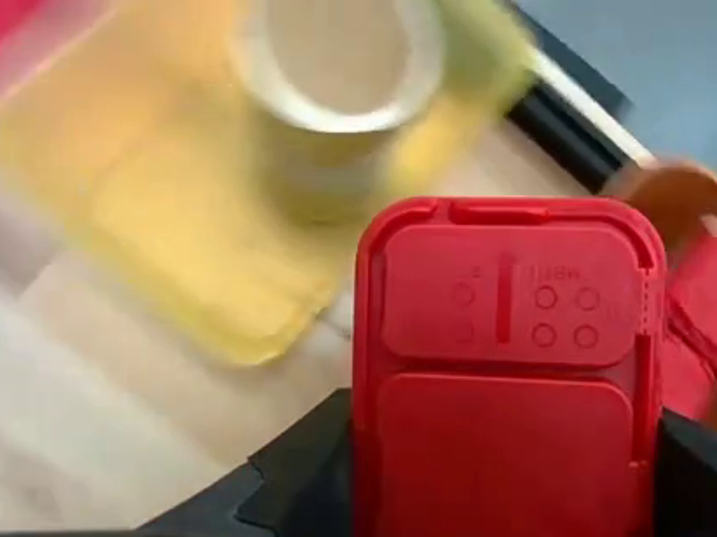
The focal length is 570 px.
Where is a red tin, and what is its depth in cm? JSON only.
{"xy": [505, 405], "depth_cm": 8.2}
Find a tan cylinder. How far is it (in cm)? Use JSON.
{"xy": [335, 70], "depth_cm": 17.8}
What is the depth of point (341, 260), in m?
0.283
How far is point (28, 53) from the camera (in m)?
0.257
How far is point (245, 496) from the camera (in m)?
0.065
